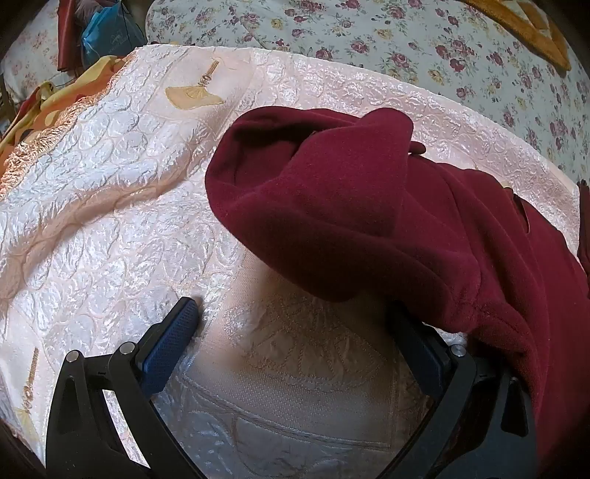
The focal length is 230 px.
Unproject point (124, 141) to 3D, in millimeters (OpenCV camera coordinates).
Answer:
(-156, -92, 152)

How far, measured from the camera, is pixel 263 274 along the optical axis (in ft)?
0.374

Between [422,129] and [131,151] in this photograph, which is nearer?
[131,151]

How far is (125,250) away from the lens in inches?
4.98

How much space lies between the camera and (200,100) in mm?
198

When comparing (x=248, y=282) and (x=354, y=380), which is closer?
(x=354, y=380)

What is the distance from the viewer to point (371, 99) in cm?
23.2

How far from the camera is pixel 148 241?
0.427 ft

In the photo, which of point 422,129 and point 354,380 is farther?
point 422,129

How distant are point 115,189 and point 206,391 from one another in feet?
0.507

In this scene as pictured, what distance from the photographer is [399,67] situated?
227mm

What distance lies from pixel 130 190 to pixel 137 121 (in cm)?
8.8

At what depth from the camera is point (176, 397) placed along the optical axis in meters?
0.070

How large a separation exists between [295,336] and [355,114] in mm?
262

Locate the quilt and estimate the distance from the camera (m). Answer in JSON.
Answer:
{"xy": [110, 206], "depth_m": 0.139}

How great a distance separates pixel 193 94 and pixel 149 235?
0.173 m

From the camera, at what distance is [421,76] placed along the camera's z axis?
221 mm

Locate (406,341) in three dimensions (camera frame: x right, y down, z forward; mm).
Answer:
(50, 44, 83)
